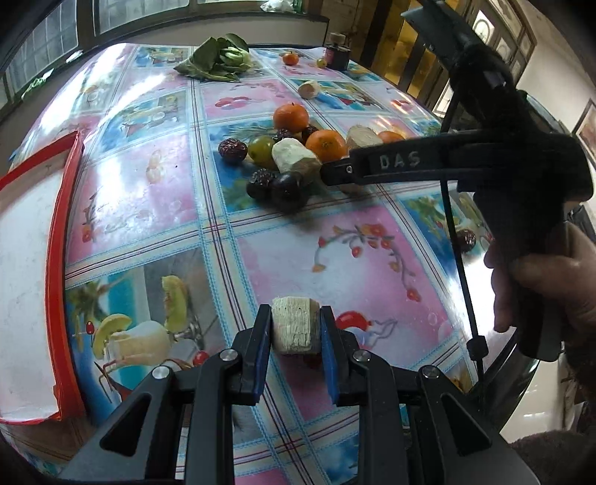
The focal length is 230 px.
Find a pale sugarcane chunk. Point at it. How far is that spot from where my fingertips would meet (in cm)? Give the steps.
Where the fingertips would meet: pixel (295, 312), depth ≈ 13.1 cm
Pale sugarcane chunk: pixel (294, 323), depth ≈ 10.1 cm
Forward = object depth − fingertip depth = 10.1 − 13.1 = -3.0 cm
Right of the fingertips ≈ 0.0 cm
Down from the fingertips ≈ -0.2 cm
Total distance = √(forward² + right² + down²) = √((-3.0)² + 0.0² + (-0.2)²) = 3.0 cm
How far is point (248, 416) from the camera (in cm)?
9.8
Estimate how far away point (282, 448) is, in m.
0.091
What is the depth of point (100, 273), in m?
0.120
